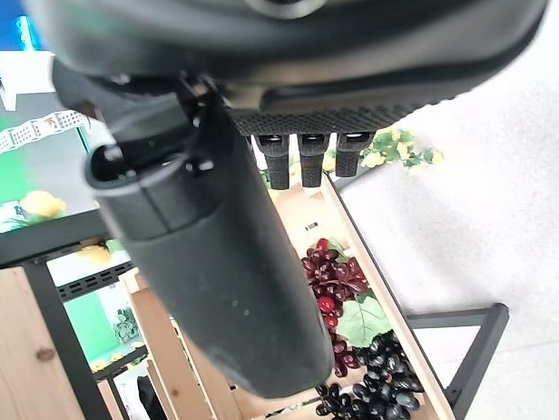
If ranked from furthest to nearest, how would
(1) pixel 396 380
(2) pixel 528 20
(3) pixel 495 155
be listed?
(3) pixel 495 155 → (1) pixel 396 380 → (2) pixel 528 20

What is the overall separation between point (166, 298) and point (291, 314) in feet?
0.113

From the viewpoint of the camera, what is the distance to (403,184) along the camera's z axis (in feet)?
2.244

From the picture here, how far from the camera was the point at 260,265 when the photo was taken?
0.069m

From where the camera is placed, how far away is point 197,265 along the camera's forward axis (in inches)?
2.48

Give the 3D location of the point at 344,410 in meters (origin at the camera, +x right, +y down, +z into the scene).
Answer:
(0.107, 0.332, 0.445)

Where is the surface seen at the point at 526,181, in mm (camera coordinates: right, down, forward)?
(475, -55, 524)

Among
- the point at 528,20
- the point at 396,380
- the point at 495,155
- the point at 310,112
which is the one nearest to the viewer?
the point at 528,20

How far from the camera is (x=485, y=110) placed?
53.4cm

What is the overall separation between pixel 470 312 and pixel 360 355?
1.315 feet

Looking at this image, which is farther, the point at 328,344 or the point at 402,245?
the point at 402,245

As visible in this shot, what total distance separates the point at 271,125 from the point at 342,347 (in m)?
0.440

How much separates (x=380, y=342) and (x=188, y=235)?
0.429 metres

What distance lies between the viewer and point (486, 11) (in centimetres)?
4.2

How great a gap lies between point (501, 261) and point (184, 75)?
2.455 ft

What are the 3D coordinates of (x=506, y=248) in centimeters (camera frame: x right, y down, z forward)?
(48.3, 8.2, 57.8)

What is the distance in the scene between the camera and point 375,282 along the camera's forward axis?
1.203 feet

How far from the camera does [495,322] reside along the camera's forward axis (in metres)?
0.560

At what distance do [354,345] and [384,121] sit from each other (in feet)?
1.276

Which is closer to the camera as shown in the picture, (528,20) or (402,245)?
(528,20)

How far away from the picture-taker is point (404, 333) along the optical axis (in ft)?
1.157

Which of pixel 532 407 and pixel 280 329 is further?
pixel 532 407

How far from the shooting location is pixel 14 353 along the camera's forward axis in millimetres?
205
